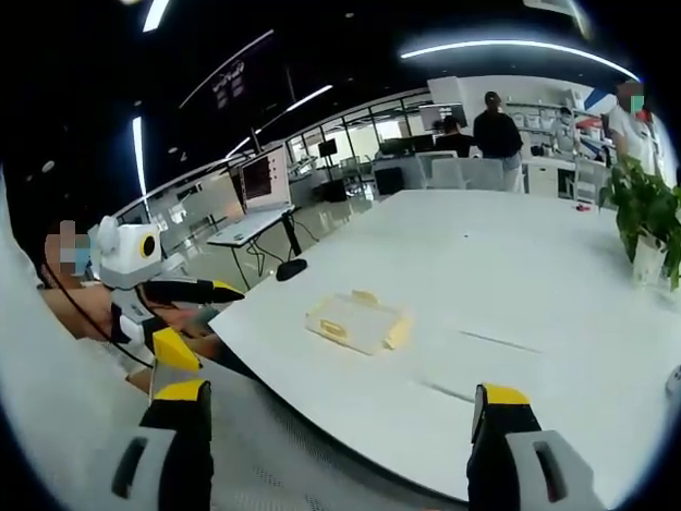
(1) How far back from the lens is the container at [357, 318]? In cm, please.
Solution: 41.7 cm
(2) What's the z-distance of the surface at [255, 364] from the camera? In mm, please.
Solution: 370 mm
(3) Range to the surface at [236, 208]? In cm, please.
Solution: 518.5 cm
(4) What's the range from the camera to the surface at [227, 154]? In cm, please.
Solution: 516.7 cm
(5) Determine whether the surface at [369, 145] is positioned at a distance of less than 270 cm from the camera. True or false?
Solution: false
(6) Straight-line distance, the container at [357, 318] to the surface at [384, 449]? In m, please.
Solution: 0.250 m
